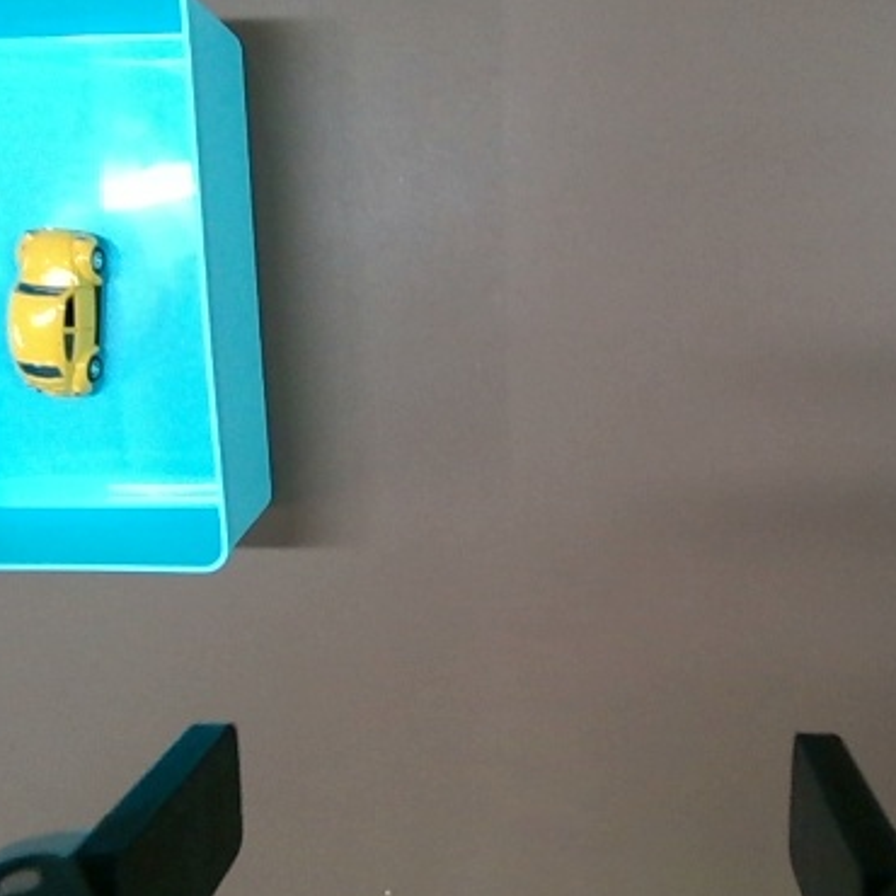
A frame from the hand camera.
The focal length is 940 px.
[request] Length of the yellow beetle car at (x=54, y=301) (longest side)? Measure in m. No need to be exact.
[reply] 0.10 m.
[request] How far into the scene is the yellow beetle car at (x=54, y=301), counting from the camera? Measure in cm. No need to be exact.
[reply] The depth is 57 cm.
